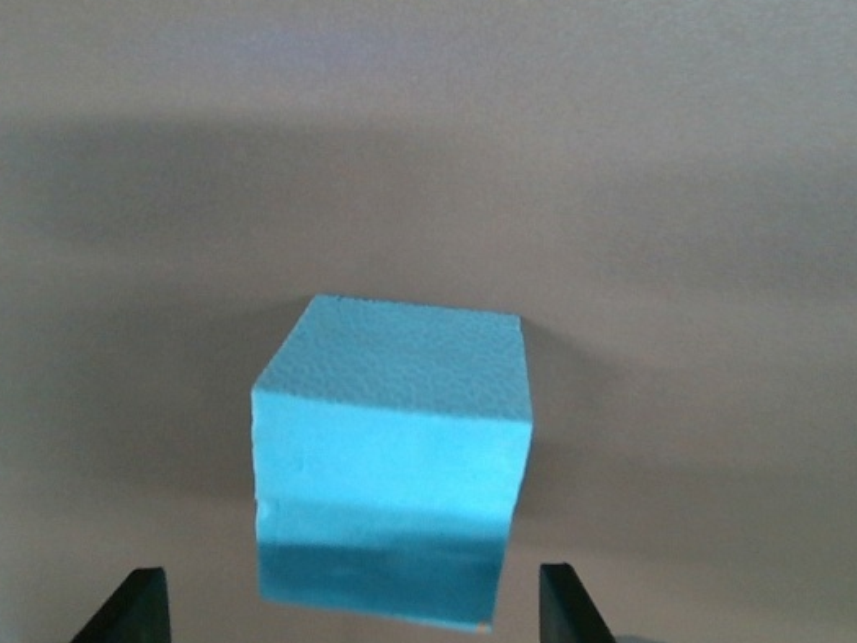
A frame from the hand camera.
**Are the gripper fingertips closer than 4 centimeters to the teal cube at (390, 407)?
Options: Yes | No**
No

